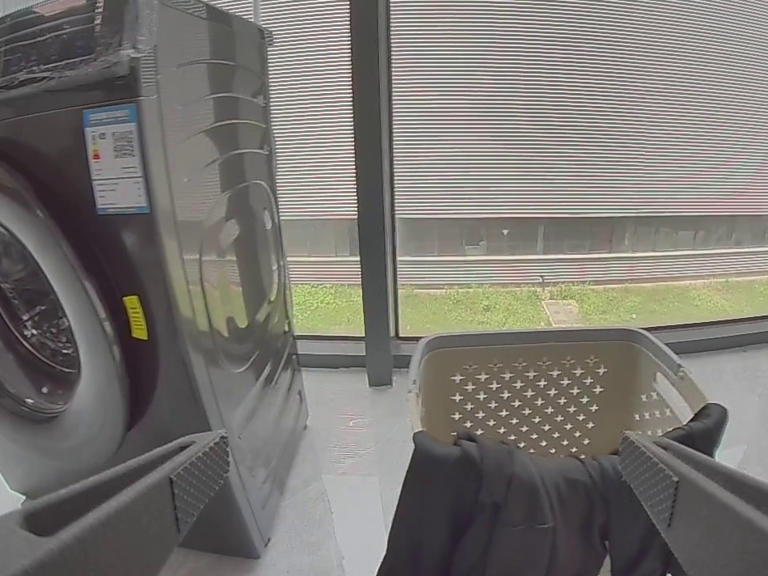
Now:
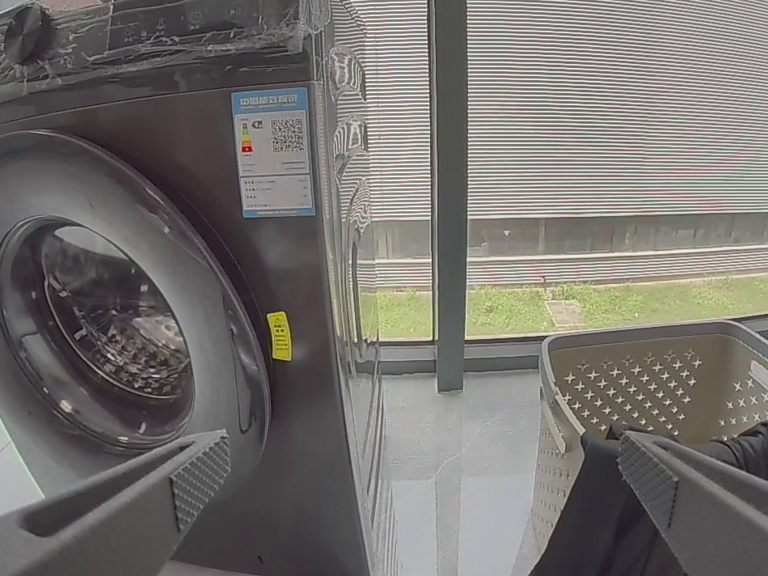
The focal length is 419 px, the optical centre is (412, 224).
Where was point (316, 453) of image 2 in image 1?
[183, 428]
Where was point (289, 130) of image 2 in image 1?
[124, 140]
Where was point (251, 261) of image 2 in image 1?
[115, 252]
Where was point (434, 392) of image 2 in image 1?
[365, 387]
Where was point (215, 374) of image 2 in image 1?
[91, 349]
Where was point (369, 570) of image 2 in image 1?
[258, 548]
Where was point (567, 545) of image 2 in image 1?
[404, 543]
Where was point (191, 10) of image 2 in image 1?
[53, 42]
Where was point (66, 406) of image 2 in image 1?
out of view
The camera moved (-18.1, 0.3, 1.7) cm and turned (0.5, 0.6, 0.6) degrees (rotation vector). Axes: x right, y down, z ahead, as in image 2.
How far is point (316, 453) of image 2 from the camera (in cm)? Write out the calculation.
Match in image 1: (183, 428)
Lens distortion: too large to triangulate
Depth by eye ≈ 43.5 cm
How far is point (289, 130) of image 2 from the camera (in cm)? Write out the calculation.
Match in image 1: (124, 140)
Lens distortion: too large to triangulate
Depth by eye ≈ 33.6 cm
